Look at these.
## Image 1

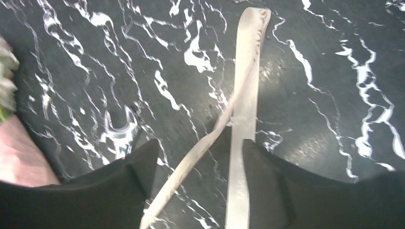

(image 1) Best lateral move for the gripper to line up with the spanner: left.
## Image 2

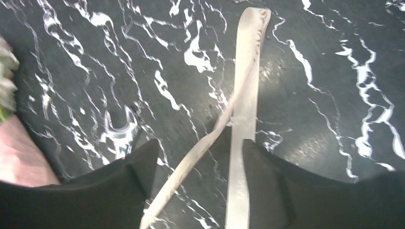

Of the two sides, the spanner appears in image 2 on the left.
